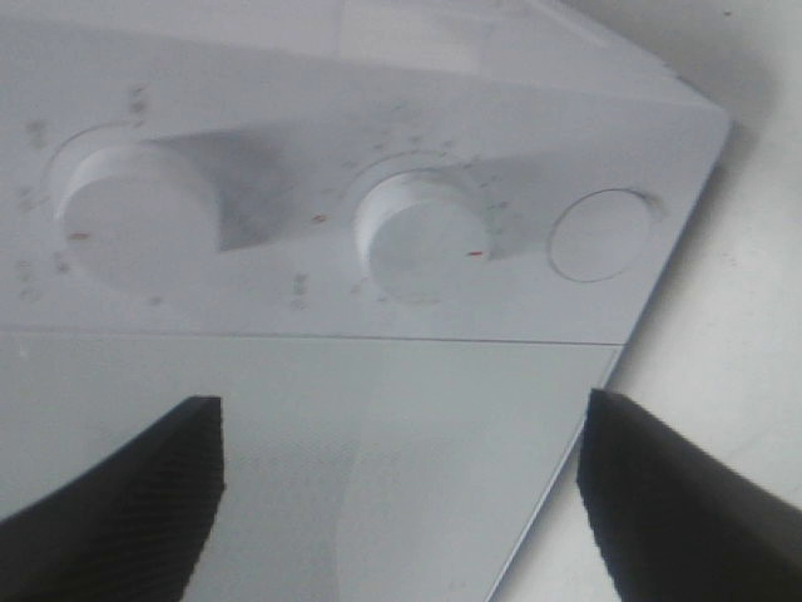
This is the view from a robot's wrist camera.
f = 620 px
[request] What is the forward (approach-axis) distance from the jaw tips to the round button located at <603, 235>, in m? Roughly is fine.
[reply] Close to 0.09 metres.
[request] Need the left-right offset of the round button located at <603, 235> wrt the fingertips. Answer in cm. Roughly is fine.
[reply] 7 centimetres right, approximately.
